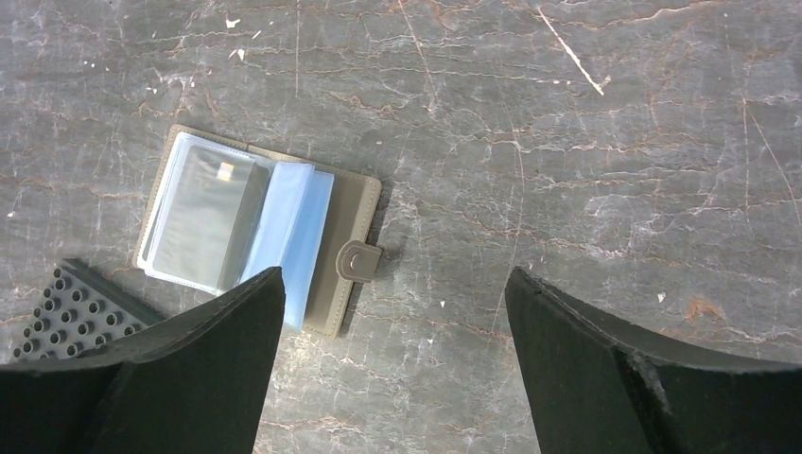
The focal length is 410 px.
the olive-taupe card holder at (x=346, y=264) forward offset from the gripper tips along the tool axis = 2.0 inches.
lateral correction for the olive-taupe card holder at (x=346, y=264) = Left.
